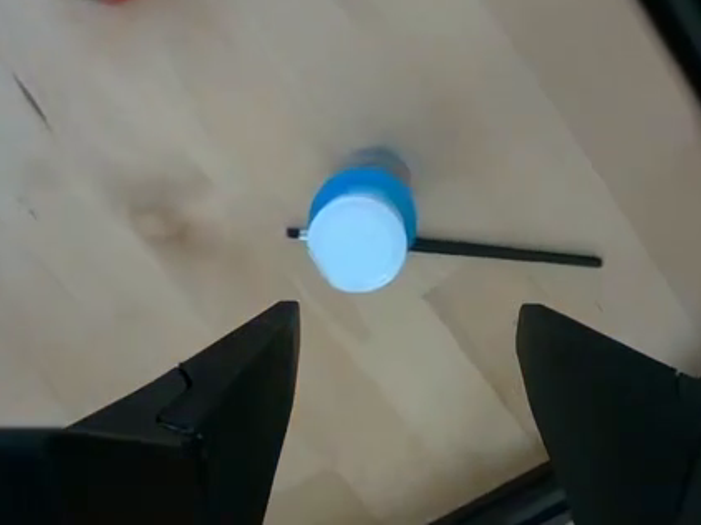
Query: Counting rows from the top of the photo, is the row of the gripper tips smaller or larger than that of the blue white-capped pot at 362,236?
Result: larger
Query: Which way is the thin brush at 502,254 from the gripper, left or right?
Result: right
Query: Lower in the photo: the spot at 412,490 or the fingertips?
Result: the spot at 412,490
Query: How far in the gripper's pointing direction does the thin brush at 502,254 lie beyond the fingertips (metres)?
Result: 0.127 metres
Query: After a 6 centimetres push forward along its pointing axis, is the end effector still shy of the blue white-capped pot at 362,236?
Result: nope
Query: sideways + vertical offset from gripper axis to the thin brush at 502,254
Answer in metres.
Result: 0.055 metres right and 0.036 metres down
